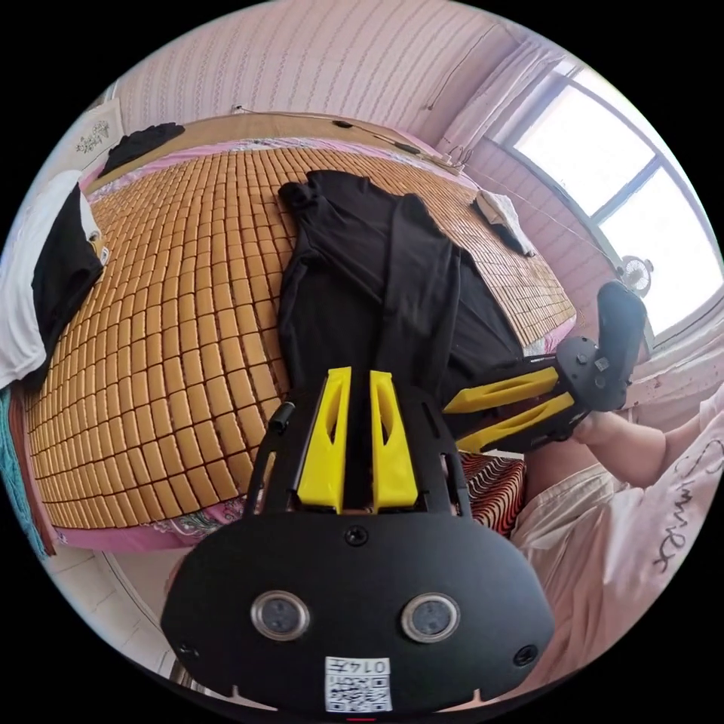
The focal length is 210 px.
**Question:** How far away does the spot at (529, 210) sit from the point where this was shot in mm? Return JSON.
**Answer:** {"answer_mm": 1132}

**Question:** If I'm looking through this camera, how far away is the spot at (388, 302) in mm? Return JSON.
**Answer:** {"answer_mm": 297}

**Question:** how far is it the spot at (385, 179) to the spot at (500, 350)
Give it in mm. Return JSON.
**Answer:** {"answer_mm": 625}

